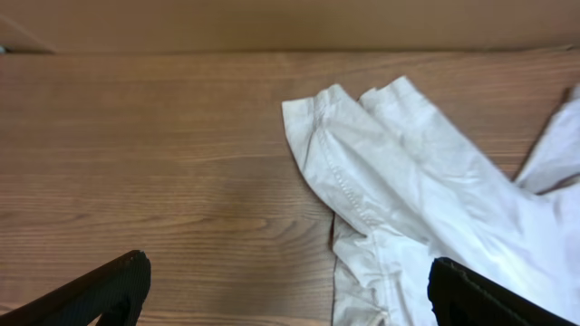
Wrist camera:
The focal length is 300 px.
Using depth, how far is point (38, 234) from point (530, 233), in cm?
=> It comes to 66.0 cm.
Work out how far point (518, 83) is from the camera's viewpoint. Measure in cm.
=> 42.6 cm.
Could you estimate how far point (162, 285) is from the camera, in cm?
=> Maybe 39.1 cm.
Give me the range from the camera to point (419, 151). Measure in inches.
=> Somewhere near 16.2 in.
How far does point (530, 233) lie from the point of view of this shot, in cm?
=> Its depth is about 36.4 cm.
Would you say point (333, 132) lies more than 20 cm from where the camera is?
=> yes
